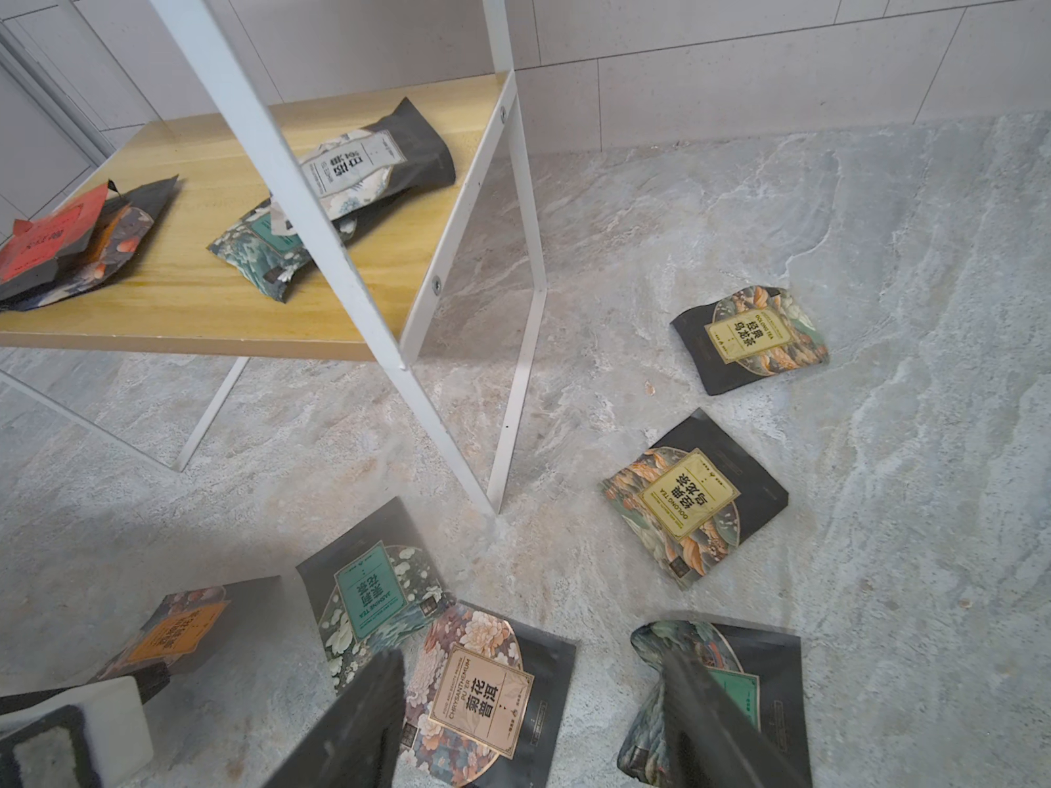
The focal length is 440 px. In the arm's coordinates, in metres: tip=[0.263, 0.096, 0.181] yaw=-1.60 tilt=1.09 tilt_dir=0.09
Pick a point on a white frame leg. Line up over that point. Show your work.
White frame leg: pixel (344, 272)
Where the gripper would land: (599, 718)
Error right in the image: about -0.053 m
Error up in the image: about 0.097 m
Image right, in the arm's axes = (cos(yaw), sin(yaw)) = (cos(-1.60), sin(-1.60)) = (-0.029, -1.000)
Image up, in the arm's axes = (-sin(yaw), cos(yaw)) = (1.000, -0.029)
Move = error right * image right + error up * image up = -0.053 * (-0.029, -1.000) + 0.097 * (1.000, -0.029) = (0.099, 0.050) m
New position = tip + move = (0.263, 0.096) + (0.099, 0.050) = (0.362, 0.146) m
Length of the move = sqrt(0.099^2 + 0.050^2) = 0.111 m
Lined up already (within 0.02 m)? 0.111 >= 0.02, so no
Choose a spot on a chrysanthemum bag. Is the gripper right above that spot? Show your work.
Chrysanthemum bag: pixel (486, 688)
Where the gripper would land: (599, 718)
Error right in the image: about -0.061 m
Error up in the image: about 0.013 m
Image right, in the arm's axes = (cos(yaw), sin(yaw)) = (cos(-1.60), sin(-1.60)) = (-0.029, -1.000)
Image up, in the arm's axes = (-sin(yaw), cos(yaw)) = (1.000, -0.029)
Move = error right * image right + error up * image up = -0.061 * (-0.029, -1.000) + 0.013 * (1.000, -0.029) = (0.015, 0.061) m
New position = tip + move = (0.263, 0.096) + (0.015, 0.061) = (0.278, 0.157) m
Length of the move = sqrt(0.015^2 + 0.061^2) = 0.063 m
Lined up (within 0.02 m)? 0.063 >= 0.02, so no
